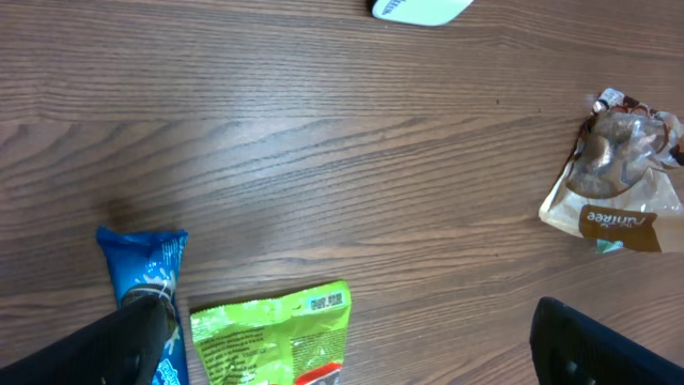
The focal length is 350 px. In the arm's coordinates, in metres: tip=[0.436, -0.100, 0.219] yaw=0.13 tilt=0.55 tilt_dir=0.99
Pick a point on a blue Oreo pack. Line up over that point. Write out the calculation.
Blue Oreo pack: at (143, 255)
Going straight down, the gripper lands at: (246, 219)
Error right in the image ≈ -0.076 m
Error up in the image ≈ -0.019 m
Image right, in the arm's axes = (cos(yaw), sin(yaw)) = (cos(0.13), sin(0.13)) = (0.992, 0.130)
Image up, in the arm's axes = (-sin(yaw), cos(yaw)) = (-0.130, 0.992)
Move = error right × image right + error up × image up = -0.076 × (0.992, 0.130) + (-0.019) × (-0.130, 0.992) = (-0.073, -0.029) m
Goal = tip + move = (0.436, -0.100) + (-0.073, -0.029) = (0.363, -0.129) m
Distance to move = √((-0.073)² + (-0.029)²) = 0.079 m
Already lined up (within 0.02 m)? 0.079 ≥ 0.02, so no
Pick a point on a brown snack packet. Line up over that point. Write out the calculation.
Brown snack packet: at (611, 202)
Going straight down, the gripper lands at: (246, 219)
Error right in the image ≈ 0.395 m
Error up in the image ≈ 0.014 m
Image right, in the arm's axes = (cos(yaw), sin(yaw)) = (cos(0.13), sin(0.13)) = (0.992, 0.130)
Image up, in the arm's axes = (-sin(yaw), cos(yaw)) = (-0.130, 0.992)
Move = error right × image right + error up × image up = 0.395 × (0.992, 0.130) + 0.014 × (-0.130, 0.992) = (0.390, 0.065) m
Goal = tip + move = (0.436, -0.100) + (0.390, 0.065) = (0.826, -0.035) m
Distance to move = √(0.390² + 0.065²) = 0.395 m
Already lined up (within 0.02 m)? 0.395 ≥ 0.02, so no
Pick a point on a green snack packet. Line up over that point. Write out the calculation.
Green snack packet: at (269, 341)
Going straight down, the gripper lands at: (246, 219)
Error right in the image ≈ 0.017 m
Error up in the image ≈ -0.104 m
Image right, in the arm's axes = (cos(yaw), sin(yaw)) = (cos(0.13), sin(0.13)) = (0.992, 0.130)
Image up, in the arm's axes = (-sin(yaw), cos(yaw)) = (-0.130, 0.992)
Move = error right × image right + error up × image up = 0.017 × (0.992, 0.130) + (-0.104) × (-0.130, 0.992) = (0.030, -0.101) m
Goal = tip + move = (0.436, -0.100) + (0.030, -0.101) = (0.466, -0.201) m
Distance to move = √(0.030² + (-0.101)²) = 0.105 m
Already lined up (within 0.02 m)? 0.105 ≥ 0.02, so no
